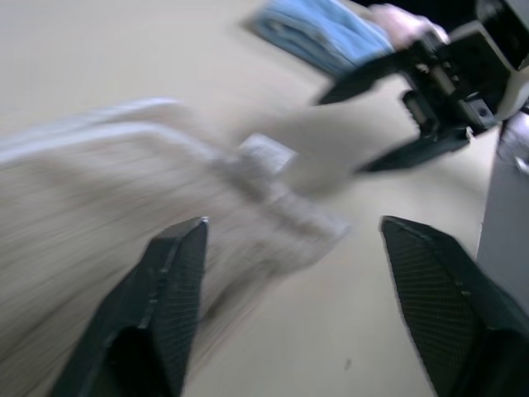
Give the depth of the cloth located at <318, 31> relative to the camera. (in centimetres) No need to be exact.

The camera is 37 centimetres from the cloth located at <318, 31>.

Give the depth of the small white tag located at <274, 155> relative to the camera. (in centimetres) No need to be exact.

The camera is 25 centimetres from the small white tag located at <274, 155>.

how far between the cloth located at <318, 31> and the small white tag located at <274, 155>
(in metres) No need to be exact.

Somewhere around 0.20 metres.

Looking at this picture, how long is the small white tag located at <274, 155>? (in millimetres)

I'd say 35 millimetres.

